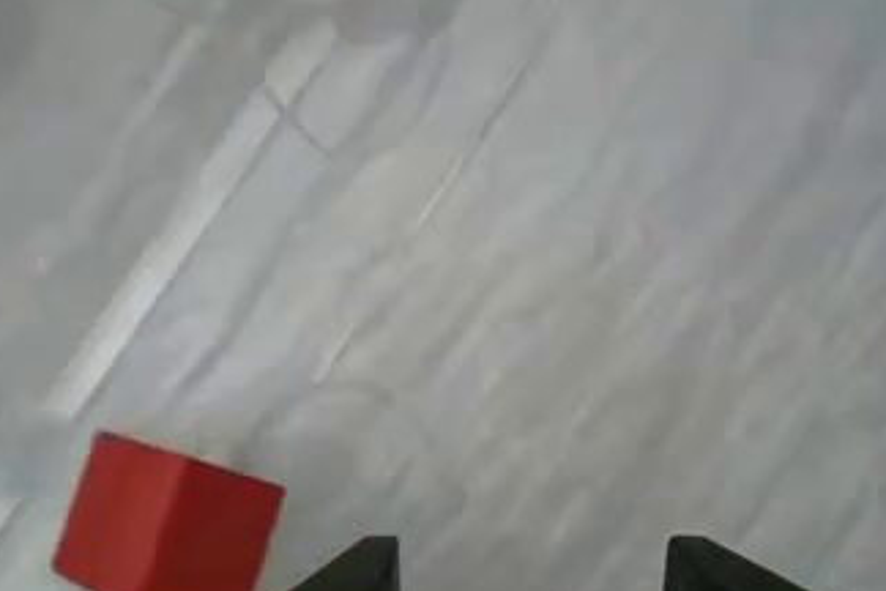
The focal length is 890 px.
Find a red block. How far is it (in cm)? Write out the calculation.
Location: (173, 518)
Edge pixels: (74, 503), (261, 565)
Size in pixels = sqrt((261 - 74)**2 + (565 - 503)**2) = 197 px
Real size ~ 4.0 cm
Depth = focal length * real size / size in pixels = 890 * 4.0 / 197 = 18.1 cm
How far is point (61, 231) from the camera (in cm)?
18.8
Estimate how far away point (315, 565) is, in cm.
19.2
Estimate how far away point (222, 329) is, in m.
0.192
